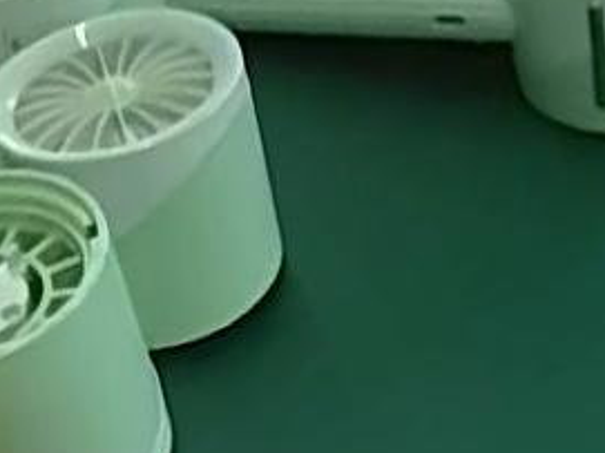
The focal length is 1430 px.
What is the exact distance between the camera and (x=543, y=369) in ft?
1.30

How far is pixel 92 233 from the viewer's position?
29.3 cm

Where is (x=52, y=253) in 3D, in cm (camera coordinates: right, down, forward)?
(-5.3, 0.6, 30.3)

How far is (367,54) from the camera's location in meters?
0.42

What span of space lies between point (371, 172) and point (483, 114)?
4.0 centimetres

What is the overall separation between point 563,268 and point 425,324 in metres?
0.05

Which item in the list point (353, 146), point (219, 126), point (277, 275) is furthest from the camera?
point (353, 146)

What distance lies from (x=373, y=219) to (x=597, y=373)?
73 mm

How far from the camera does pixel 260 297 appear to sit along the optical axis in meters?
0.35

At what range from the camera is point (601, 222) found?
1.367ft

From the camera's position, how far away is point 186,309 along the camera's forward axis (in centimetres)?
34.3

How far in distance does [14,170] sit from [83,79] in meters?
0.04

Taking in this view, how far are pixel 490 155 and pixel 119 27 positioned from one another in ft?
0.40

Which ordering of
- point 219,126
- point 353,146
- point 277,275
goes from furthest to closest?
point 353,146, point 277,275, point 219,126

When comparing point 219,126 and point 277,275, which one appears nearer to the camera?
point 219,126

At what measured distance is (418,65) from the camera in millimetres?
420

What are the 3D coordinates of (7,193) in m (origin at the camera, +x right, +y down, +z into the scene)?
(-0.064, -0.007, 0.309)

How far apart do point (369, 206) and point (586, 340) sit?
0.228ft

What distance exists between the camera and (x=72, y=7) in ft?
1.15

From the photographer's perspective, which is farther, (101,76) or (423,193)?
(423,193)

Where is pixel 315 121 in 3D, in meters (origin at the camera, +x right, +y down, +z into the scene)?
(0.004, -0.030, 0.406)

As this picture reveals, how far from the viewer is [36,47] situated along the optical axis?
1.147ft
